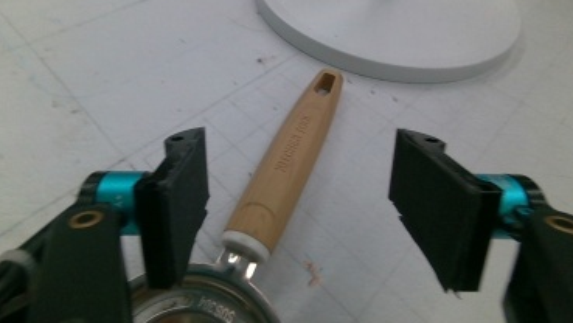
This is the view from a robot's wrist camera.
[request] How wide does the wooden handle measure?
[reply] Somewhere near 0.021 m.
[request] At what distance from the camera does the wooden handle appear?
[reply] Roughly 0.137 m.
